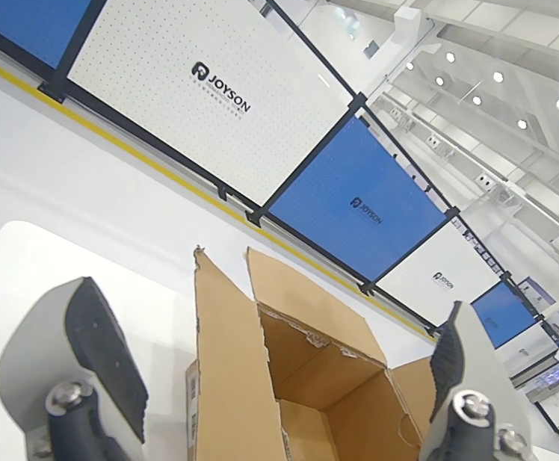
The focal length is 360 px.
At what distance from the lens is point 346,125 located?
8.490 feet

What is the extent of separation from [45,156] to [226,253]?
103.1 centimetres

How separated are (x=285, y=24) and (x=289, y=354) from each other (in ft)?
7.087

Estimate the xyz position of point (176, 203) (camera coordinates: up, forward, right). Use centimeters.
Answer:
(16.1, 218.6, -61.6)

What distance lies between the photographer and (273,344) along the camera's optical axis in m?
0.508

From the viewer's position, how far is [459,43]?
298.90 inches

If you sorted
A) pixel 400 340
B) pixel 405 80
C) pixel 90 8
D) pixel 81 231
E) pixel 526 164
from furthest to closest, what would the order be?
pixel 405 80 > pixel 526 164 > pixel 400 340 > pixel 90 8 > pixel 81 231

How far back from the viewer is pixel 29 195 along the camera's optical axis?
1.395 meters

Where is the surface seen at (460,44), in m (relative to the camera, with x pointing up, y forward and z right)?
(3.687, 7.564, 3.589)

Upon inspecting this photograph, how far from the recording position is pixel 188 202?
7.528 feet

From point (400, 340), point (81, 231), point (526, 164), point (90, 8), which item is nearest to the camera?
point (81, 231)

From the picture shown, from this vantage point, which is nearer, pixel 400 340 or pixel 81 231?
pixel 81 231

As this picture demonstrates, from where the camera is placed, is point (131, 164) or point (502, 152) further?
point (502, 152)

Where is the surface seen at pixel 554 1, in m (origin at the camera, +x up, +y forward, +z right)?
(3.432, 5.506, 4.078)

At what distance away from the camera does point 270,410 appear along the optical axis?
12.36 inches

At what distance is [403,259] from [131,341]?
317.9cm

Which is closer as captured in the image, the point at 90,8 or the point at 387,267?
the point at 90,8

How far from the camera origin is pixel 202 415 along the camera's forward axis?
9.15 inches

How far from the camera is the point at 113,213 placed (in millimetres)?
1689

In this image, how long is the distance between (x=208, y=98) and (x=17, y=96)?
3.333ft

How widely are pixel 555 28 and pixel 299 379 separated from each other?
7.454 metres

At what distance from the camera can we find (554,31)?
5.699m

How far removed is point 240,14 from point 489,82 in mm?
6695
